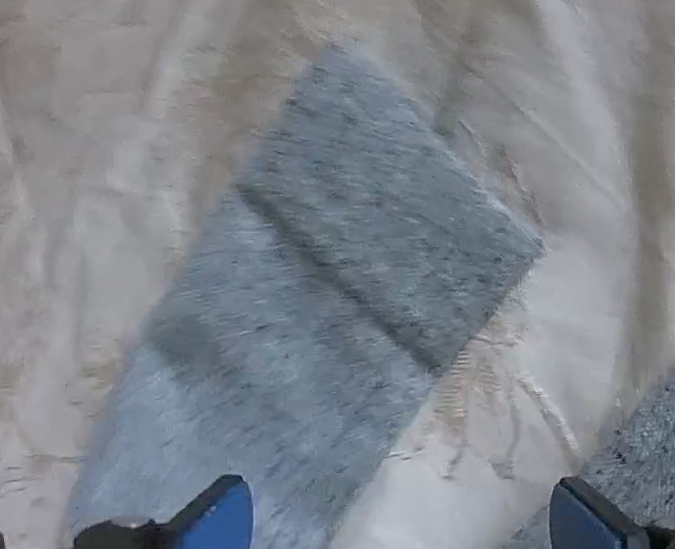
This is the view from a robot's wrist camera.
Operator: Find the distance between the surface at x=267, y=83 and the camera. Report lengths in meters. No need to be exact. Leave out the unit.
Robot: 0.27
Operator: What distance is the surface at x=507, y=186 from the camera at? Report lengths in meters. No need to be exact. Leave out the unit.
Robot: 0.20
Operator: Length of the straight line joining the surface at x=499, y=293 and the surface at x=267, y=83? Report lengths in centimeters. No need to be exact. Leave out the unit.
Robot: 13
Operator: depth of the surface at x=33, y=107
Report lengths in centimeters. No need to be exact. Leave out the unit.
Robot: 39
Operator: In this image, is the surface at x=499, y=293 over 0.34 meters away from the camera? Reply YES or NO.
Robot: NO
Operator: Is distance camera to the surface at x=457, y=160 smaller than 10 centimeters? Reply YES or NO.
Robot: NO
